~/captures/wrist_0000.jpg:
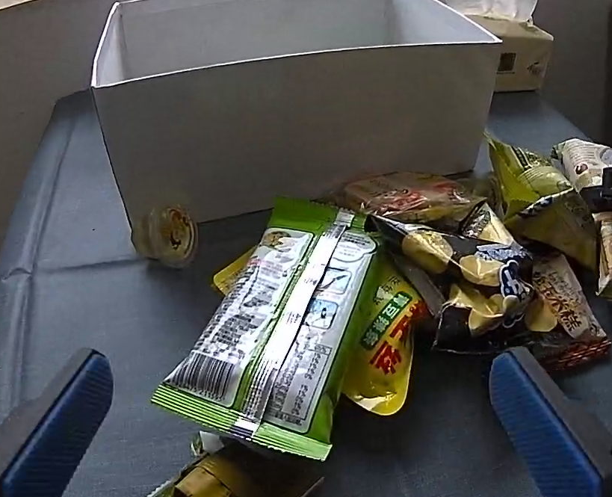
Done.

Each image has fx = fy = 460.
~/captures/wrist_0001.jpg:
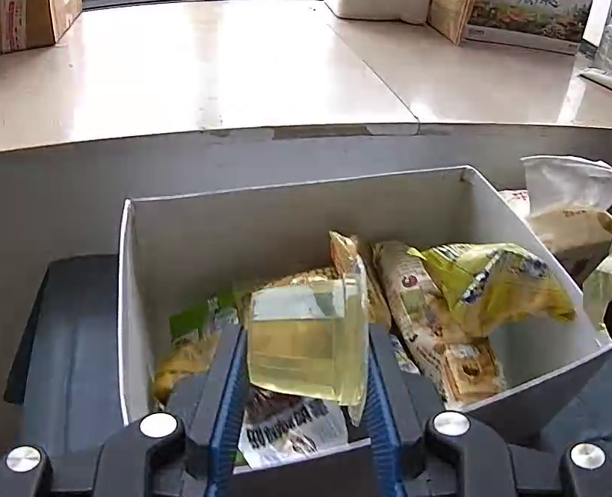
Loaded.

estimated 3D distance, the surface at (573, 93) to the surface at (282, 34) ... 0.436m.
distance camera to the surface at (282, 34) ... 0.606m.
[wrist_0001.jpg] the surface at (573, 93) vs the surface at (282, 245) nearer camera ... The surface at (282, 245).
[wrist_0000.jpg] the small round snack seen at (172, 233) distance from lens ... 0.290m.
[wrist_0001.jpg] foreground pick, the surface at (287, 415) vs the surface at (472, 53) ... The surface at (287, 415).
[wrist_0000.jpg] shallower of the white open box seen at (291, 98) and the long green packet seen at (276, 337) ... The long green packet.
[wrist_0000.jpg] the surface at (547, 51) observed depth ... 0.452m.
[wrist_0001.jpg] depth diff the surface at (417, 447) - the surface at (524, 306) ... -0.208m.
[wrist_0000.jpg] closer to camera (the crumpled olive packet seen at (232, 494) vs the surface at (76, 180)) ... The crumpled olive packet seen at (232, 494).
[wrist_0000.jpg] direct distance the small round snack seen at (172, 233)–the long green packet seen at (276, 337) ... 0.123m.
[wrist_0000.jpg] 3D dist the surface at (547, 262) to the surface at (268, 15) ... 0.348m.
